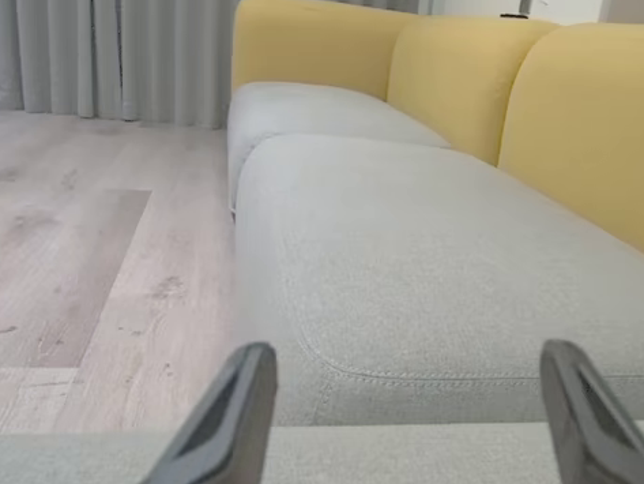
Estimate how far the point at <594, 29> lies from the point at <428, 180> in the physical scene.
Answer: 53.3 centimetres
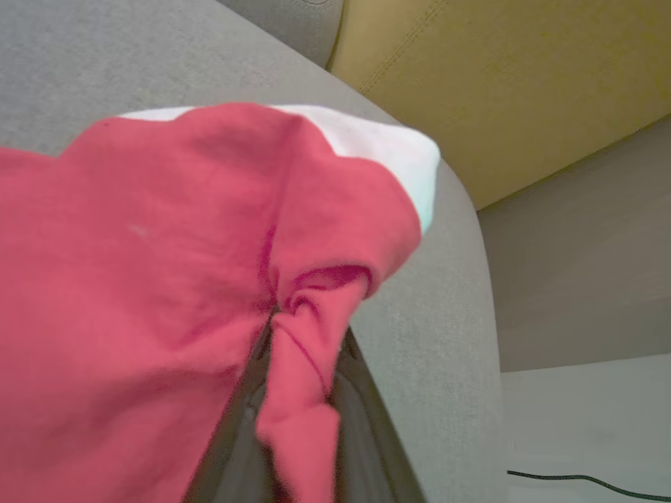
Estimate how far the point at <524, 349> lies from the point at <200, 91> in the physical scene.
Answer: 53.8 centimetres
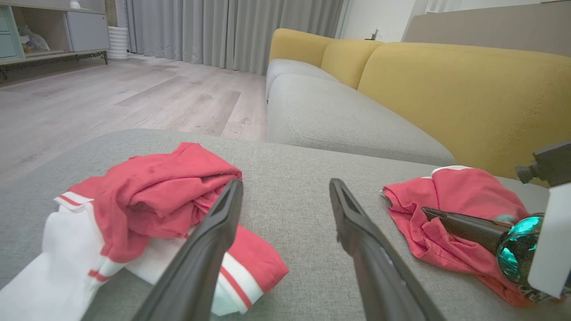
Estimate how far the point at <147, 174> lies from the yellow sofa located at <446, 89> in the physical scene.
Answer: 99.4 centimetres
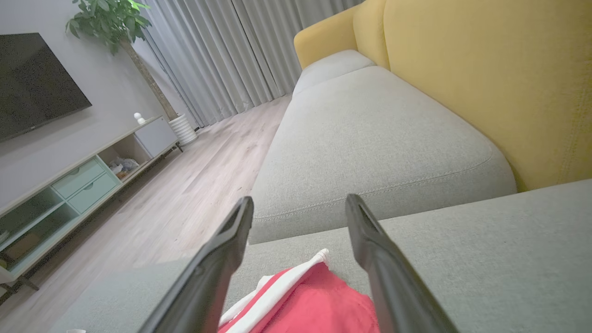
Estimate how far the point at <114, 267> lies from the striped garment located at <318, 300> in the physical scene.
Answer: 150.2 centimetres
